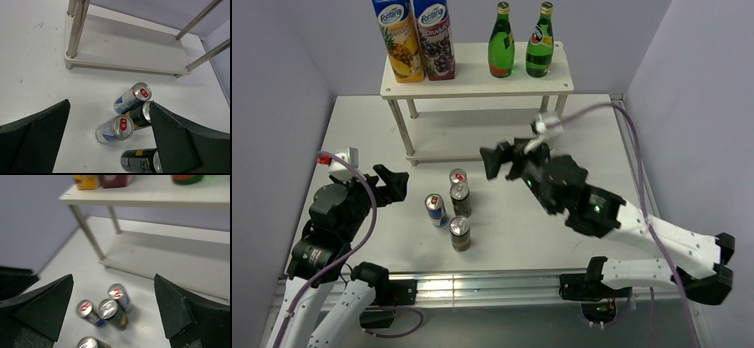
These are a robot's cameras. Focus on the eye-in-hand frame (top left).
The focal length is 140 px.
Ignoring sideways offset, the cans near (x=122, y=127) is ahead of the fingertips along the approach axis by 4 centimeters.
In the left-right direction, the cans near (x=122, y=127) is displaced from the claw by 2 centimeters to the right.
